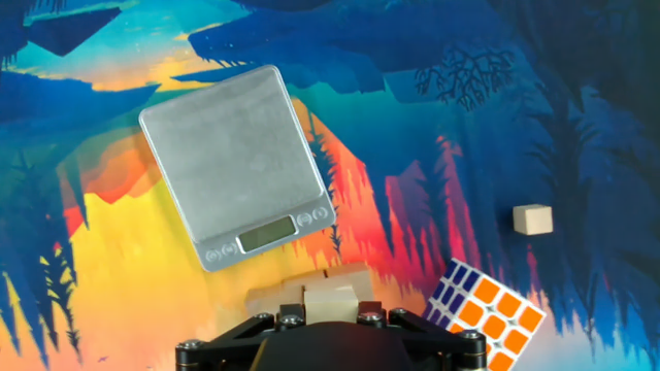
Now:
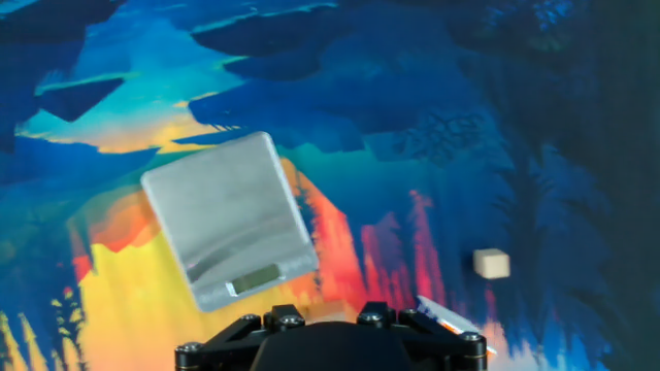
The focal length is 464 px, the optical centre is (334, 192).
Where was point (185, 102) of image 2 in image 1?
[185, 35]
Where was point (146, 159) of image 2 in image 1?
[144, 97]
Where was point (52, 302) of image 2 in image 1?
[39, 260]
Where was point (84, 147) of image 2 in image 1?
[76, 84]
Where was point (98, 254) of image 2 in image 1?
[91, 205]
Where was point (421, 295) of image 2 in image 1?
[453, 257]
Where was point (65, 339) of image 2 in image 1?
[54, 303]
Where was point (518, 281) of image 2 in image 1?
[562, 244]
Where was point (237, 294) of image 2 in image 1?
[246, 251]
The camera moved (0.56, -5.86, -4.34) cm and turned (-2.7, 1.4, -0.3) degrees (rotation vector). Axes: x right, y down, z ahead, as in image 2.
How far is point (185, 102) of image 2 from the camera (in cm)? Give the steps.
Match in image 1: (185, 35)
Lens distortion: small
Without the rotation = (185, 35) rotated by (2.7, -1.4, 0.3) degrees = (171, 8)
Shift in y = 8 - 102 = -94 px
Pixels from centre = 8 - 192 = -184 px
Depth = (focal length * move down - pixels from centre * move ahead) / shift = (464 * (-5.86) - (-184) * (-4.34)) / (-94) = (-2719.04 - 798.56) / (-94) = -3517.6 / (-94) = 37.4 cm
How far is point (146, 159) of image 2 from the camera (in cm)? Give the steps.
Match in image 1: (144, 97)
Lens distortion: small
Without the rotation = (144, 97) rotated by (2.7, -1.4, 0.3) degrees = (129, 72)
Shift in y = 72 - 159 = -87 px
Pixels from centre = 72 - 192 = -120 px
Depth = (focal length * move down - pixels from centre * move ahead) / shift = (464 * (-5.86) - (-120) * (-4.34)) / (-87) = (-2719.04 - 520.8) / (-87) = -3239.84 / (-87) = 37.2 cm
